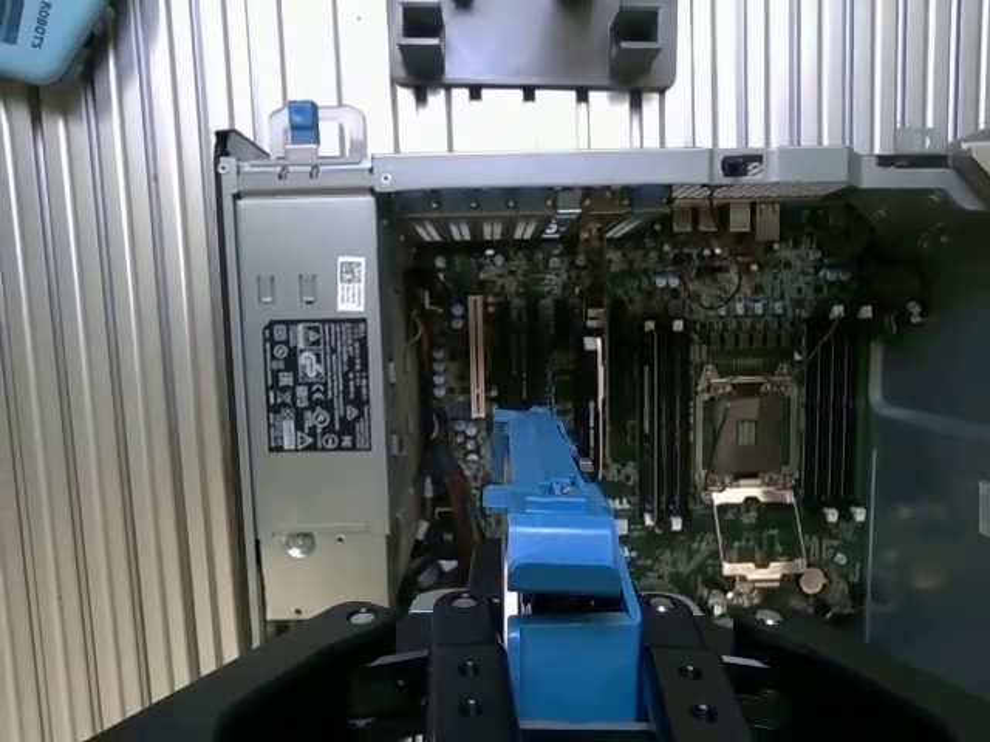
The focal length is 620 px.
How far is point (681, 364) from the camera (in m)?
0.44
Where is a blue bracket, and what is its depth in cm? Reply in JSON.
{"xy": [573, 660], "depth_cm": 10.5}
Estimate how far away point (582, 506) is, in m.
0.13
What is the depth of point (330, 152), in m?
0.30
